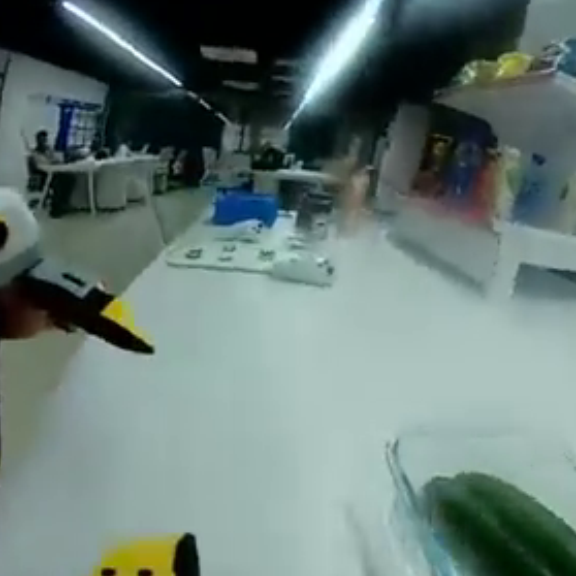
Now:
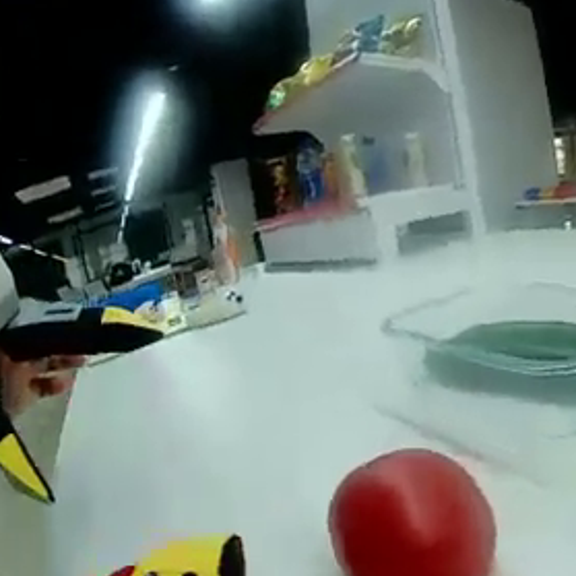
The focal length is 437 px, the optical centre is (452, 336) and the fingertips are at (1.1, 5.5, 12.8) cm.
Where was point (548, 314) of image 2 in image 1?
[572, 513]
